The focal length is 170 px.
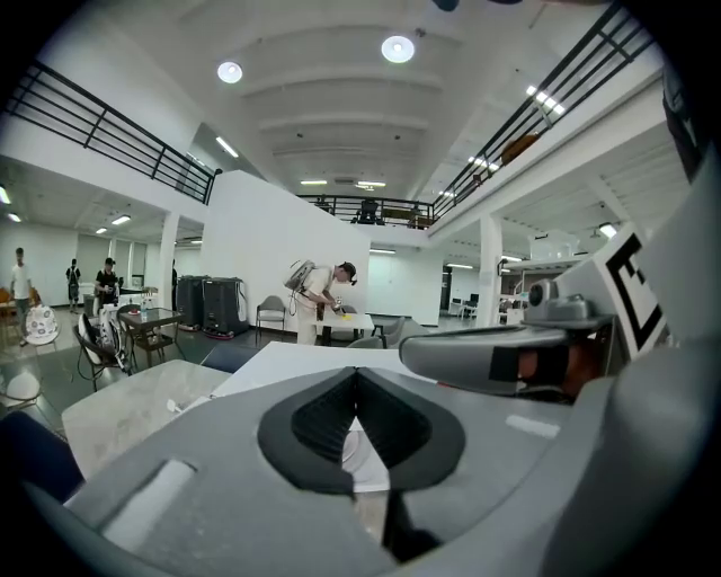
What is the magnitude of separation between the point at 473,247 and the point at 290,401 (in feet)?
17.64

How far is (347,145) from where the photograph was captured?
4763 millimetres

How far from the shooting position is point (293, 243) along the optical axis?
3183 millimetres

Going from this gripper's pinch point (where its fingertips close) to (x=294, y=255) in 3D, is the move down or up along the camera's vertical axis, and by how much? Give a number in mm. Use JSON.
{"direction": "up", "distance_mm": 666}

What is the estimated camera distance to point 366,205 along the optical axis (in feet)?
15.16

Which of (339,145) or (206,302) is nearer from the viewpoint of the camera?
(206,302)

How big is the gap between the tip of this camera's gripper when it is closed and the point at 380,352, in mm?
365

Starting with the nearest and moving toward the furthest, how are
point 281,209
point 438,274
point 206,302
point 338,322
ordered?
point 338,322, point 206,302, point 281,209, point 438,274

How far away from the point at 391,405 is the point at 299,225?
11.695 feet

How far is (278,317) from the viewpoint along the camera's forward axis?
10.145 ft

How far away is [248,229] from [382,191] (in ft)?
17.40

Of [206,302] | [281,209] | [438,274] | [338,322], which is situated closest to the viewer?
[338,322]

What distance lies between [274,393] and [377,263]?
4.58 m

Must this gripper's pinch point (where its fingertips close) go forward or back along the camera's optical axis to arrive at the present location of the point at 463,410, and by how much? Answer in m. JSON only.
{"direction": "back", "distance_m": 0.056}

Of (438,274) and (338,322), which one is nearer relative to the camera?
(338,322)

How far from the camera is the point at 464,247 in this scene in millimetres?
4199

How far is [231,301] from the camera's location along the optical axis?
2.71 m

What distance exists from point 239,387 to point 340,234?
127.12 inches

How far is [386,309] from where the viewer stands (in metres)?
4.52

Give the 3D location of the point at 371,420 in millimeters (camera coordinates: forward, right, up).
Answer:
(87, 8, -82)

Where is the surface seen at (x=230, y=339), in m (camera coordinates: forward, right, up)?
(2.572, -2.292, -0.959)

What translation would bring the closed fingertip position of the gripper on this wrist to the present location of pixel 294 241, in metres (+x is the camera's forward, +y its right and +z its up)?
(3.074, -1.255, 0.939)

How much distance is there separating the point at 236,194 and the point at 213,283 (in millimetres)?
2160

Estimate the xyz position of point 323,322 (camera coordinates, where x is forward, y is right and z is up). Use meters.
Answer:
(1.752, -0.359, -0.384)

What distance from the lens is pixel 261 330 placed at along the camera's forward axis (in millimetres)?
3158

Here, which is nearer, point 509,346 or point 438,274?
point 509,346

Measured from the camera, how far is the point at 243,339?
8.911 feet
